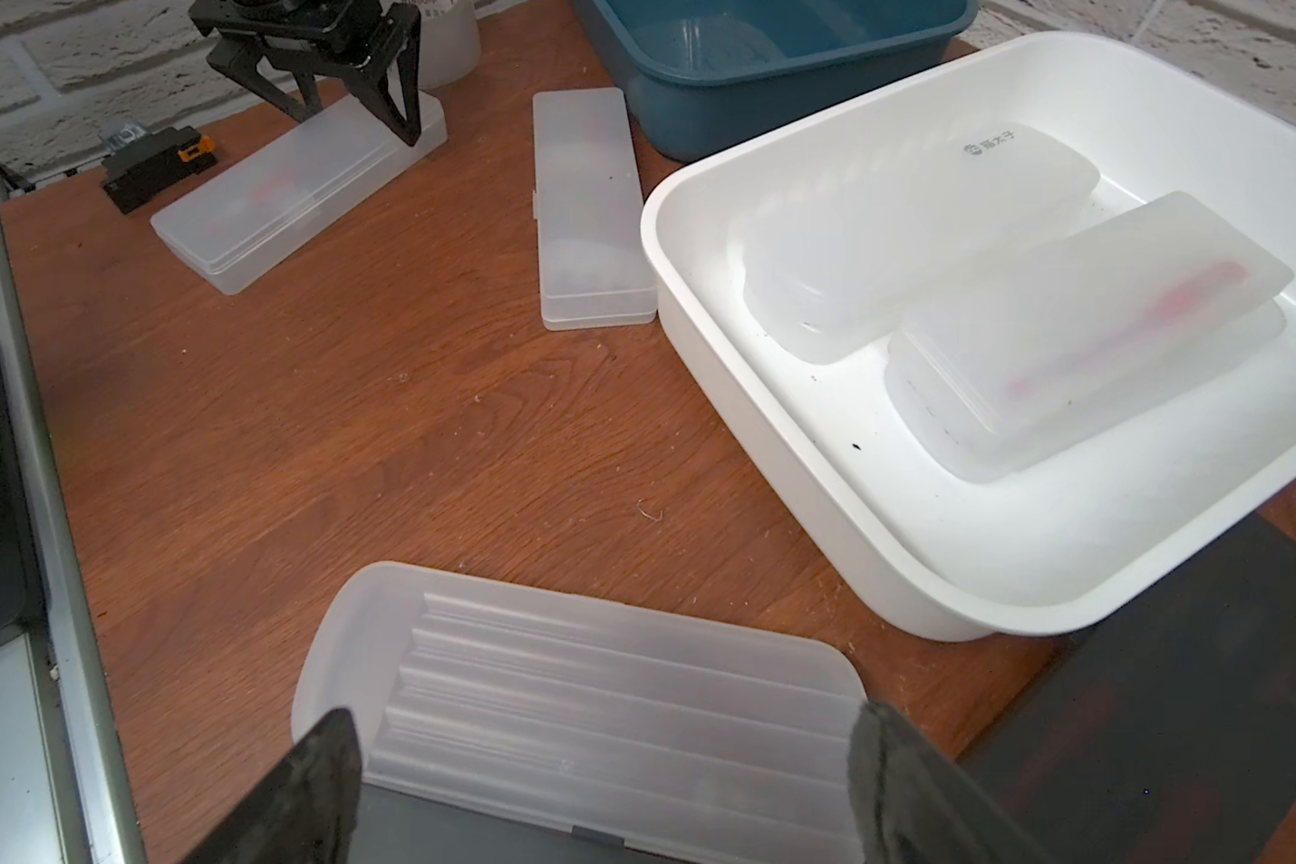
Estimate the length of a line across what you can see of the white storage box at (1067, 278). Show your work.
Real size: about 26.9 cm
Edges: (919, 74), (1240, 517)
Apparent size = sqrt((1240 - 919)^2 + (517 - 74)^2) = 547 px
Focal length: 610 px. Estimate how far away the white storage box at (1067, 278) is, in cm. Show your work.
Distance = focal length * real size / apparent size = 610 * 26.9 / 547 = 30.0 cm
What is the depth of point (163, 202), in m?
0.422
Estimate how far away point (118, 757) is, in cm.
24.3
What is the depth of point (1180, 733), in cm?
22.0
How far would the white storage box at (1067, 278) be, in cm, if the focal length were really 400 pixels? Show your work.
Distance = focal length * real size / apparent size = 400 * 26.9 / 547 = 19.7 cm
